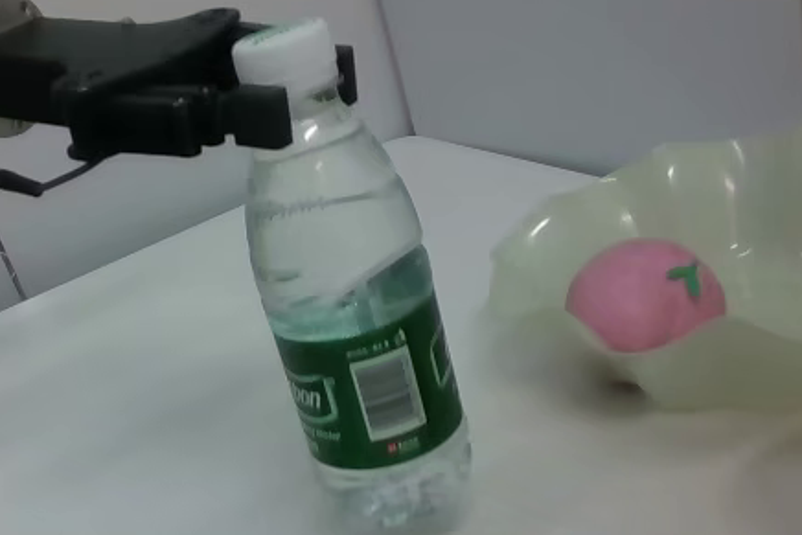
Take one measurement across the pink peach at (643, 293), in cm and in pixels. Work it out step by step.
Real size ≈ 5.4 cm
Edges: (587, 327), (698, 261)
Apparent size = √((698 − 587)² + (327 − 261)²) = 129 px
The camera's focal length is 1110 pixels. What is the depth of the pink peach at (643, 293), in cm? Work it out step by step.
Depth = focal length × real size / apparent size = 1110 × 5.4 / 129 = 46.5 cm
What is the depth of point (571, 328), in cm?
47.1
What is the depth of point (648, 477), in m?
0.455
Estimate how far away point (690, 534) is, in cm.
41.8
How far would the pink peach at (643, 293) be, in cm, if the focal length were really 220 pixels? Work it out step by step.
Depth = focal length × real size / apparent size = 220 × 5.4 / 129 = 9.2 cm
